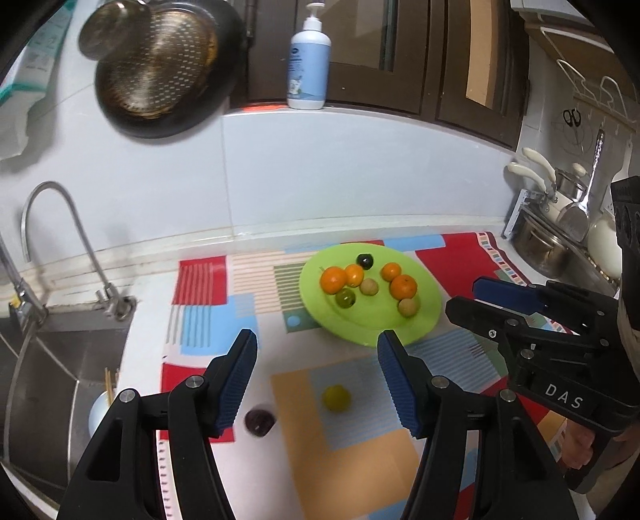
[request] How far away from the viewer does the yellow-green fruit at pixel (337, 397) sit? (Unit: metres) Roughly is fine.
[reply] 0.22 m
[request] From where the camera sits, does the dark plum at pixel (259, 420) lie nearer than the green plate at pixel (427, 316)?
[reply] yes
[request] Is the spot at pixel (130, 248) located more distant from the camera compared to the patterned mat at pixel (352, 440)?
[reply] yes
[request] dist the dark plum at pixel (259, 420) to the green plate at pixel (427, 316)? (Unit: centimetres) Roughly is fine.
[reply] 26 cm
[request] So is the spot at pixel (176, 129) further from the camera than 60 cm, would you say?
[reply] no
